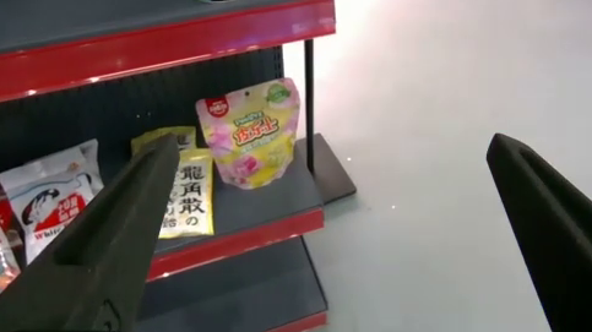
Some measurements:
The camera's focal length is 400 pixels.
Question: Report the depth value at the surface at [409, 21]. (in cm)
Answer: ~213.2 centimeters

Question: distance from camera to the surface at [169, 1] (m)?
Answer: ~0.418 meters

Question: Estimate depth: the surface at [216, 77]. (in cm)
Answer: ~87.4 centimeters

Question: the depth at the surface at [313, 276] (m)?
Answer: ~1.134 meters

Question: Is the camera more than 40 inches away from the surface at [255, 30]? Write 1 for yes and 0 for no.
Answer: 0

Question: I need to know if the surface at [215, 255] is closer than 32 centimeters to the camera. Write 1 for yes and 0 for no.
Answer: 0

